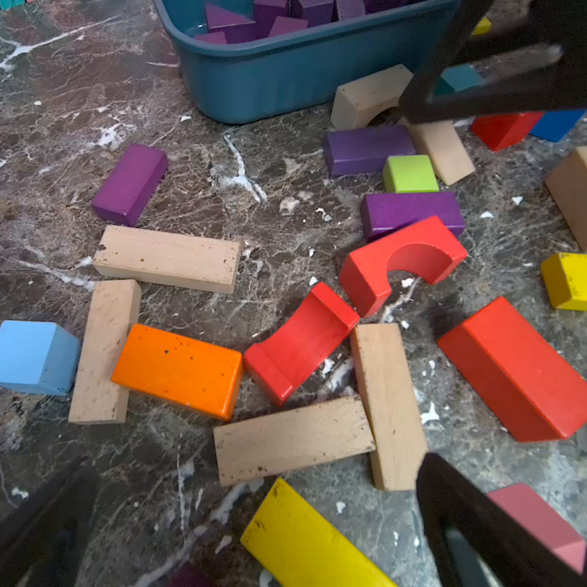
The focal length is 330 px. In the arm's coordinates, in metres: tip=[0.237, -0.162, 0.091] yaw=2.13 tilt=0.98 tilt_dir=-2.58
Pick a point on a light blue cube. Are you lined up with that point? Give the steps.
Light blue cube: at (29, 356)
Spot straight below the gripper: (256, 474)
Gap right in the image ≈ -0.111 m
Gap up in the image ≈ 0.048 m
Image right, in the arm's axes = (cos(yaw), sin(yaw)) = (cos(2.13), sin(2.13)) = (-0.531, 0.848)
Image up, in the arm's axes = (-sin(yaw), cos(yaw)) = (-0.848, -0.531)
Move = gap right × image right + gap up × image up = -0.111 × (-0.531, 0.848) + 0.048 × (-0.848, -0.531) = (0.018, -0.120) m
New position = tip + move = (0.237, -0.162) + (0.018, -0.120) = (0.255, -0.282) m
Length of the move = √(0.018² + (-0.120)²) = 0.121 m
Lined up (within 0.02 m)? 0.121 ≥ 0.02, so no
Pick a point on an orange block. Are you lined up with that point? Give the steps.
Orange block: at (180, 368)
Spot straight below the gripper: (256, 474)
Gap right in the image ≈ -0.036 m
Gap up in the image ≈ 0.043 m
Image right, in the arm's axes = (cos(yaw), sin(yaw)) = (cos(2.13), sin(2.13)) = (-0.531, 0.848)
Image up, in the arm's axes = (-sin(yaw), cos(yaw)) = (-0.848, -0.531)
Move = gap right × image right + gap up × image up = -0.036 × (-0.531, 0.848) + 0.043 × (-0.848, -0.531) = (-0.017, -0.053) m
New position = tip + move = (0.237, -0.162) + (-0.017, -0.053) = (0.220, -0.215) m
Length of the move = √((-0.017)² + (-0.053)²) = 0.056 m
Lined up (within 0.02 m)? 0.056 ≥ 0.02, so no
